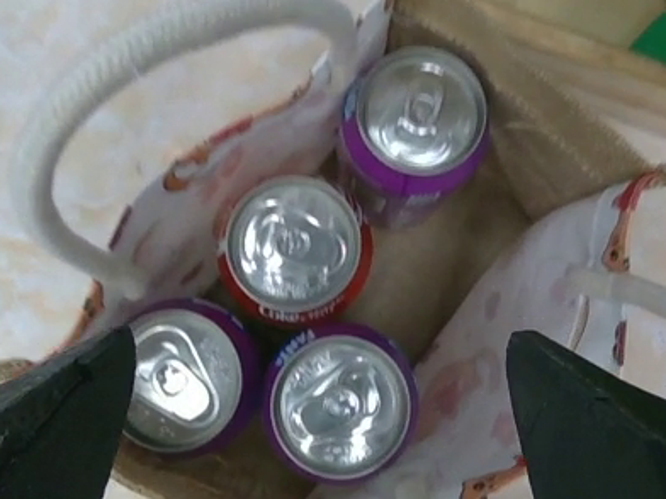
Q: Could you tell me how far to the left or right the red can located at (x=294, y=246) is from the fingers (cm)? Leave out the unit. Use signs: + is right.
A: -1.3
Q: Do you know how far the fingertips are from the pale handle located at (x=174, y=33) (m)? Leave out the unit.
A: 0.072
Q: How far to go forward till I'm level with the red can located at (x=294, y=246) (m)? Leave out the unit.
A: 0.088
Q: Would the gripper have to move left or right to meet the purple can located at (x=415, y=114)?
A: right
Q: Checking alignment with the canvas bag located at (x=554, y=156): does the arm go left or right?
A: right
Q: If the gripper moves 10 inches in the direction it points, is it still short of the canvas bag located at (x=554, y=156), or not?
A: No.
